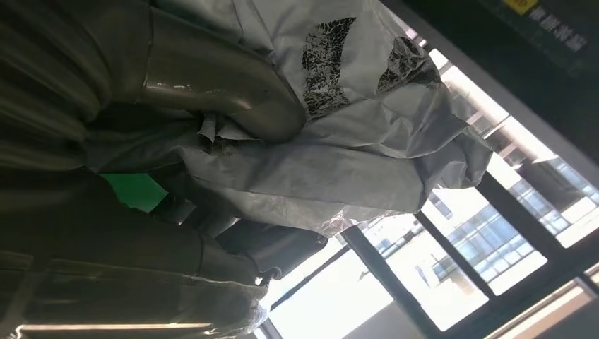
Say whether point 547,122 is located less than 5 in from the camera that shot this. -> No.
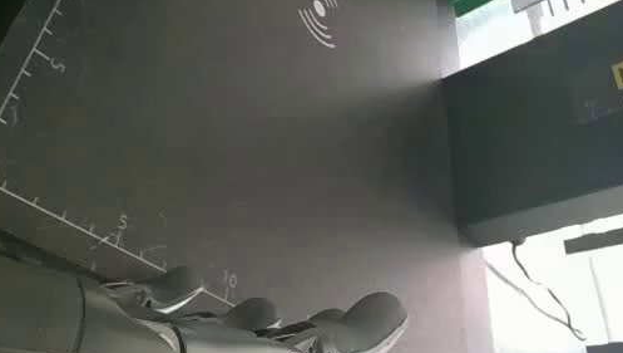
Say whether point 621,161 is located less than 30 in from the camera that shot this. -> Yes.
